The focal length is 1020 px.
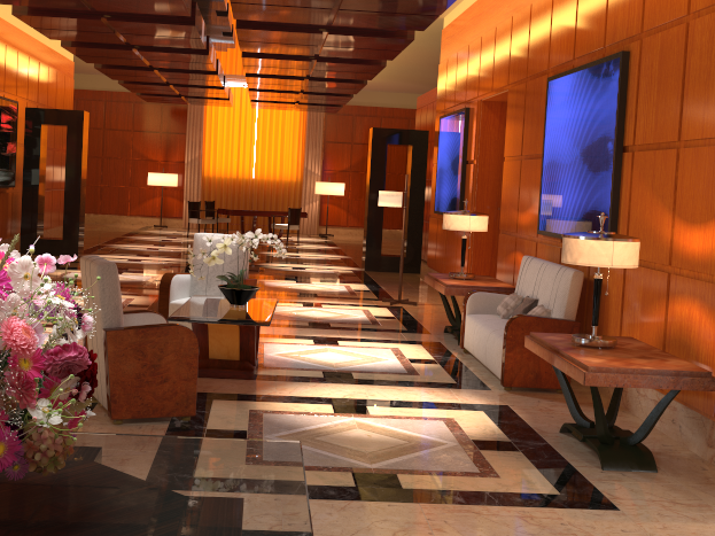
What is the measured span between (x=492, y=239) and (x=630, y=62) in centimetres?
562

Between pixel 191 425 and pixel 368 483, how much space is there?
1436mm

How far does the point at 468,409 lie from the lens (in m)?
7.06

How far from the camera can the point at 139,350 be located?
19.6 ft

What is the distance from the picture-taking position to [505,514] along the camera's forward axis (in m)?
4.81

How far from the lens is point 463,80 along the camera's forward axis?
1386cm

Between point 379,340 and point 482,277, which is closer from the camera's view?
point 379,340

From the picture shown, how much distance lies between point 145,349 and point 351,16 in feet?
19.2

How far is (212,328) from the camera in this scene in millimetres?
7520

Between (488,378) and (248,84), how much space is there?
478 inches

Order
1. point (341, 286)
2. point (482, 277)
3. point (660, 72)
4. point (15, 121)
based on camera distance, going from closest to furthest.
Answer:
point (660, 72) < point (482, 277) < point (341, 286) < point (15, 121)

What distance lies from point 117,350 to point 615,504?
2878 mm

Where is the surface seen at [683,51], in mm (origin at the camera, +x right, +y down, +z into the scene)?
(2075, -1384, 6519)

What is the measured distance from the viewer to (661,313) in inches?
264

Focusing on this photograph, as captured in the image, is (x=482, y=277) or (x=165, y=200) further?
(x=165, y=200)

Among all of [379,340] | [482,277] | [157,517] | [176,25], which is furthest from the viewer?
[176,25]

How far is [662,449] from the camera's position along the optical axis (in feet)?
20.6

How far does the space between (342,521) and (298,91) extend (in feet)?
55.5

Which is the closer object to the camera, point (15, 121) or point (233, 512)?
point (233, 512)

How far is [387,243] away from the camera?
26.5 metres

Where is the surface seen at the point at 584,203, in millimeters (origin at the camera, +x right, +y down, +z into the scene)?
(1820, -517, 8215)

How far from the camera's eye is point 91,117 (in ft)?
92.9

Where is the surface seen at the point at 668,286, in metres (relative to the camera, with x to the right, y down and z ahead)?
(2.00, 0.12, 6.63)
